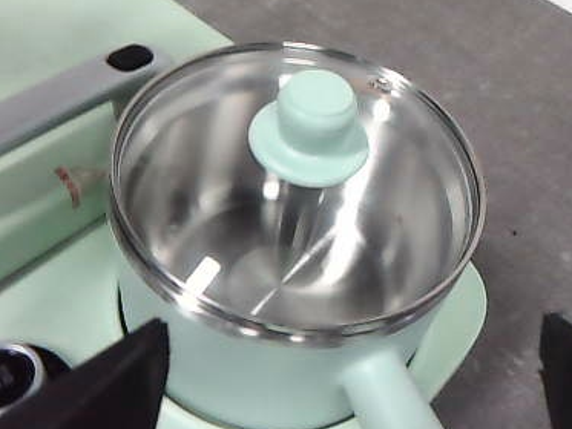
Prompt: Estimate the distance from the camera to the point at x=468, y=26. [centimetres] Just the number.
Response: 62.7

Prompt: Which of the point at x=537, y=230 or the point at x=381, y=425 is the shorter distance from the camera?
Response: point at x=381, y=425

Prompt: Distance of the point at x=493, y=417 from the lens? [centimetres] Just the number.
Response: 39.1

